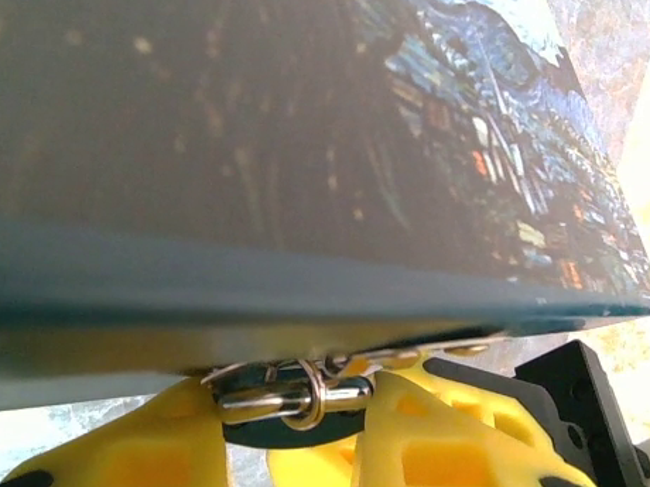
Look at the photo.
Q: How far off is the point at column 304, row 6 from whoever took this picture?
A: 2.3 inches
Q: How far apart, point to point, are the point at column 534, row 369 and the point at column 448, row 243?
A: 5.1 inches
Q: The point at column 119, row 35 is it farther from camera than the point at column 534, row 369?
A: nope
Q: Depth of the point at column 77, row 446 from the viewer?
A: 2.7 inches
